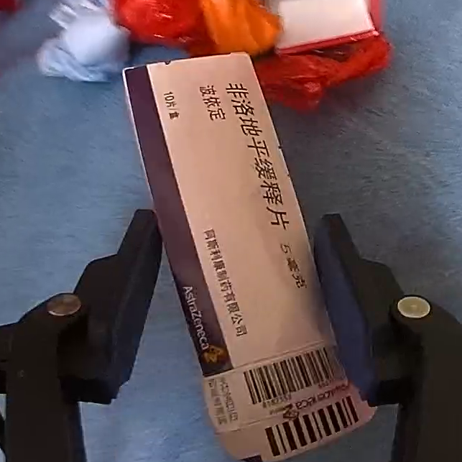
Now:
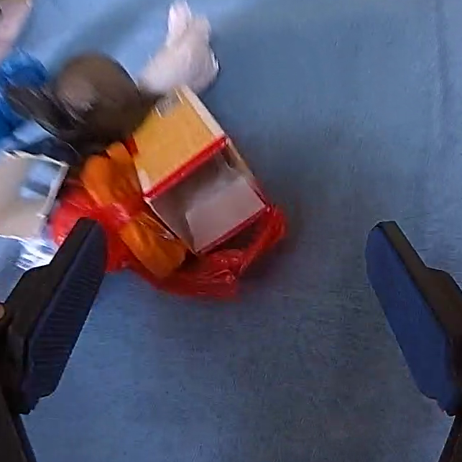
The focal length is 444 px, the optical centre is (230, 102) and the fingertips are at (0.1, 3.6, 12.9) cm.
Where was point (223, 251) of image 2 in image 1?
[314, 56]
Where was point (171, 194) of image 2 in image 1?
out of view
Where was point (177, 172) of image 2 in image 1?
out of view
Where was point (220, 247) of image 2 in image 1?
[310, 52]
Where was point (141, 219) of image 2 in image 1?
out of view
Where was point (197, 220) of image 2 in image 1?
[293, 15]
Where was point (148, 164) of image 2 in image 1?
out of view
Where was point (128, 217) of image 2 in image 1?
out of view
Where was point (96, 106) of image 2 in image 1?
out of view
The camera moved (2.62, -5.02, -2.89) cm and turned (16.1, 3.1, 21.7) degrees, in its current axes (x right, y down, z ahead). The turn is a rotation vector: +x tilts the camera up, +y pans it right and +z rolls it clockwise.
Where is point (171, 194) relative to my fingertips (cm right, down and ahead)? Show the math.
In image 1: out of view, so can't triangulate
Depth ≈ 20.5 cm
Right of the camera = (x - centre x) * depth / focal length = (171 - 230) * 20.5 / 444 = -2.7 cm
Down from the camera = (y - centre y) * depth / focal length = (194 - 102) * 20.5 / 444 = 4.2 cm
From the fingertips = (right, down, depth) - fingertips = (-2.7, 4.2, 20.5) - (0.1, 3.6, 12.9) = (-2.8, 0.6, 7.6) cm
Is that point where the fingertips would close? no
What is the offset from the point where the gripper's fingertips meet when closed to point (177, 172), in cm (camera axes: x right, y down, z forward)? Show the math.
In image 1: out of view, so can't triangulate
Depth ≈ 19.4 cm
Right of the camera = (x - centre x) * depth / focal length = (177 - 230) * 19.4 / 444 = -2.3 cm
Down from the camera = (y - centre y) * depth / focal length = (172 - 102) * 19.4 / 444 = 3.1 cm
From the fingertips = (right, down, depth) - fingertips = (-2.3, 3.1, 19.4) - (0.1, 3.6, 12.9) = (-2.4, -0.5, 6.5) cm
Is that point where the fingertips would close? no
